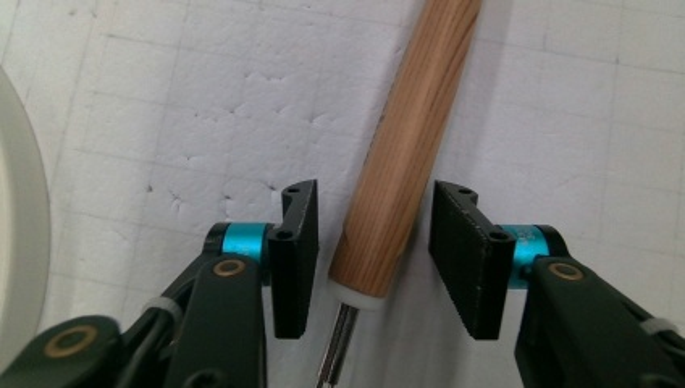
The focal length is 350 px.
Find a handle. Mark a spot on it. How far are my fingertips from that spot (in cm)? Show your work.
Where the fingertips would meet: at (372, 217), depth ~ 11.4 cm
Handle: at (404, 152), depth ~ 9.1 cm
Forward = object depth - fingertip depth = 9.1 - 11.4 = -2.3 cm
Right of the fingertips ~ 0.6 cm
Down from the fingertips ~ -1.8 cm
Straight-line distance = sqrt(forward**2 + right**2 + down**2) = sqrt((-2.3)**2 + 0.6**2 + (-1.8)**2) = 3.0 cm
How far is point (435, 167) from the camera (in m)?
0.110
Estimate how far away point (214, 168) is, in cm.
11.0
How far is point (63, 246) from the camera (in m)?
0.107
